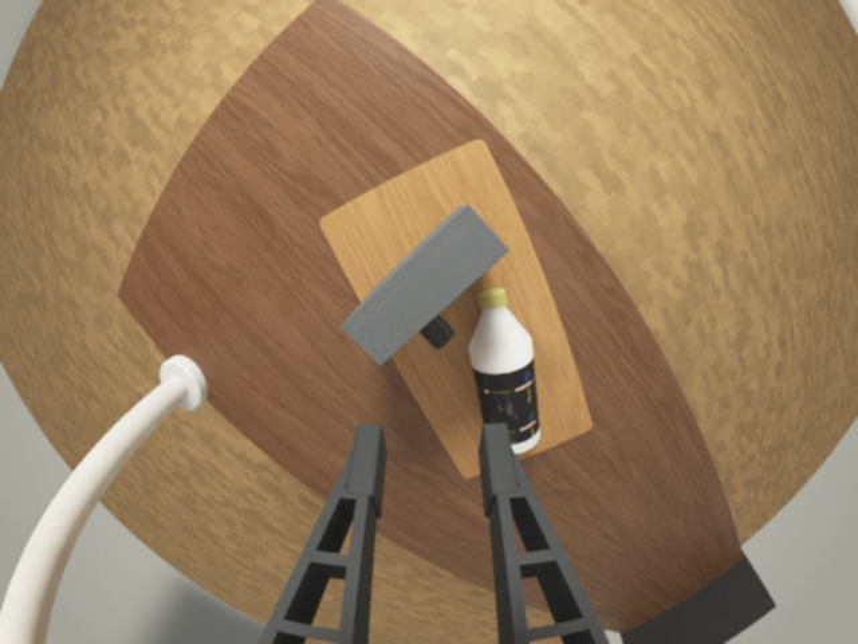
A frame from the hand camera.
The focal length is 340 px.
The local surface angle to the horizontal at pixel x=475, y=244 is 0°.
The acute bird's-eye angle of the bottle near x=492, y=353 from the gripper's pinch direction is 78°.
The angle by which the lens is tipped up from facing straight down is 19°.
